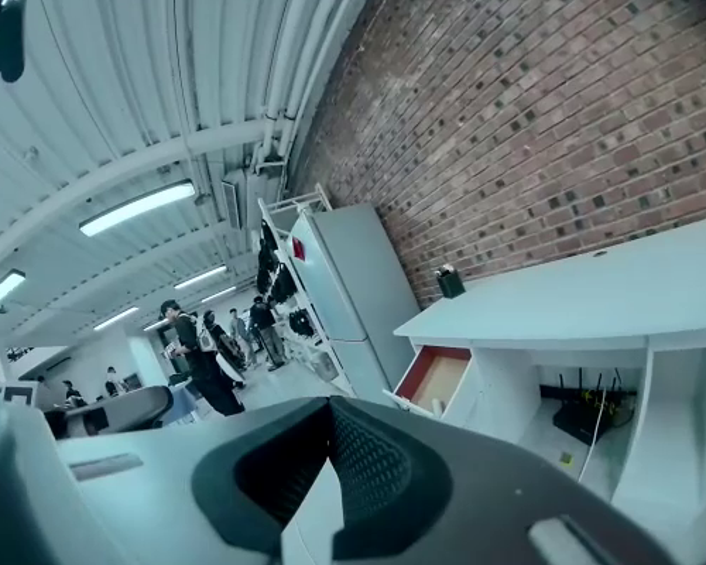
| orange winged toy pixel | not in frame |
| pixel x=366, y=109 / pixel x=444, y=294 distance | 4.2 ft |
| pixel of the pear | not in frame |
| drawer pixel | x=435, y=373 |
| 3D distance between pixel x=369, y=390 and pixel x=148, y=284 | 16.2 ft |
